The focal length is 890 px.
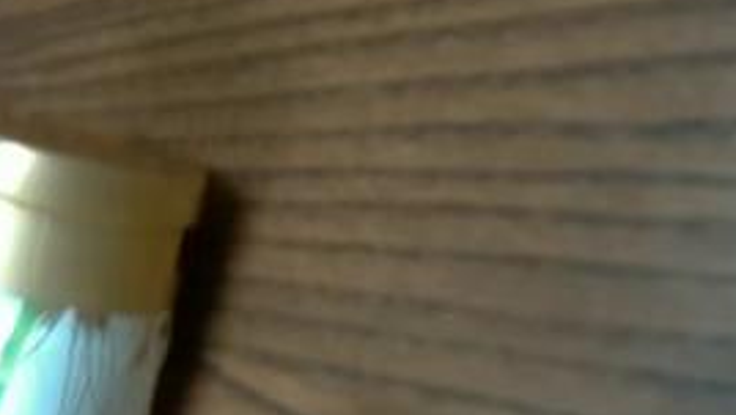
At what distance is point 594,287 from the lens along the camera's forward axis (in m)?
0.135

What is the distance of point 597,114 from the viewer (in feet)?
0.459

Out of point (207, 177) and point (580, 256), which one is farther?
point (207, 177)

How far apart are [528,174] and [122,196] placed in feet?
0.231

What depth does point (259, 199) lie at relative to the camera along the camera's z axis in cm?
18.1

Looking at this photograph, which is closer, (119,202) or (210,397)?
(119,202)

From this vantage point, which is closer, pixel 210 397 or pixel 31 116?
pixel 210 397

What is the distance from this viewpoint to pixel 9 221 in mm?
155

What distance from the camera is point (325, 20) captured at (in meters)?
0.177

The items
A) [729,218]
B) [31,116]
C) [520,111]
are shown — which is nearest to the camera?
[729,218]

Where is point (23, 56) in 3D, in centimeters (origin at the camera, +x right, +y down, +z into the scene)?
(-8.6, -3.8, 23.7)

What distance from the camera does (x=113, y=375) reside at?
16.2cm

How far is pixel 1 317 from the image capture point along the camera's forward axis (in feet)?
0.502

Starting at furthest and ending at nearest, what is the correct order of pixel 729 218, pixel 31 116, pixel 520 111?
pixel 31 116, pixel 520 111, pixel 729 218

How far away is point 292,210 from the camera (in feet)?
0.573

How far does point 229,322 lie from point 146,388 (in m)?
0.020

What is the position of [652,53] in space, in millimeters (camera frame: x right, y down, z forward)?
(44, -24, 136)

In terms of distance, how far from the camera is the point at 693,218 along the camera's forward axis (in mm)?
128

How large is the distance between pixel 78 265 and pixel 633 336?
93mm

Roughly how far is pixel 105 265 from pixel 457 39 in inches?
2.87

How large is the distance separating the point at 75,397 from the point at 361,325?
51mm

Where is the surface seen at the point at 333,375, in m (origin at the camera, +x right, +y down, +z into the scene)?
(-0.006, 0.031, 0.163)

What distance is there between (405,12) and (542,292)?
5.9 centimetres
